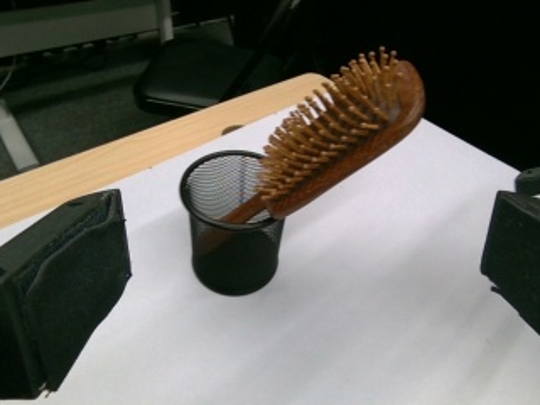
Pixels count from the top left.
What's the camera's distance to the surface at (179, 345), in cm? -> 29.9 cm, roughly.
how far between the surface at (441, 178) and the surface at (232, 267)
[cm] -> Approximately 32.2 cm.
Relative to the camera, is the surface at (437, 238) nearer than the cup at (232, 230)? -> No.
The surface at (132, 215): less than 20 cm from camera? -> No.
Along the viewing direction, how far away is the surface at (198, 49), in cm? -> I'd estimate 113.8 cm.
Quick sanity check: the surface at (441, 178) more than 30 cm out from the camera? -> Yes.
